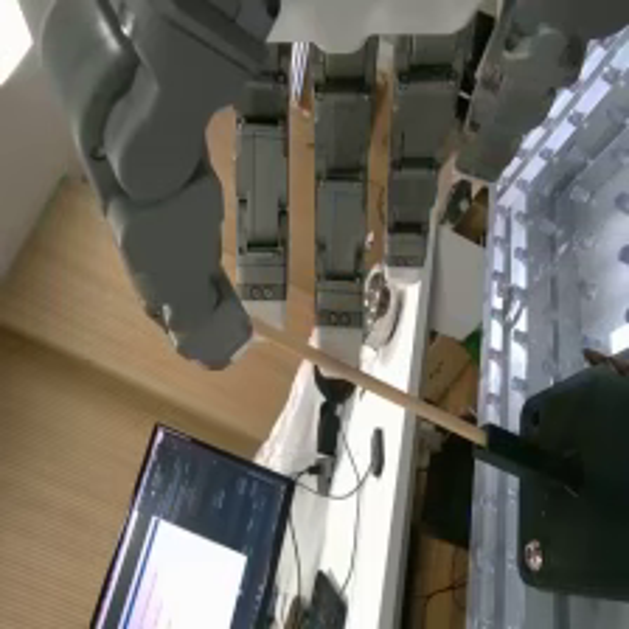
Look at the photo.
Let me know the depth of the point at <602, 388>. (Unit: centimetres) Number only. 16
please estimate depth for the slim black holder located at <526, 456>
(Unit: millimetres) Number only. 165
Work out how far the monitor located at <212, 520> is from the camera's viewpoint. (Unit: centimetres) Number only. 80
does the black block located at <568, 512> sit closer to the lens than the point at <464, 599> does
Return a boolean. True
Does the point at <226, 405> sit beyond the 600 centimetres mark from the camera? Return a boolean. False
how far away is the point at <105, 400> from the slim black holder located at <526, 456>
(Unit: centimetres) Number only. 270
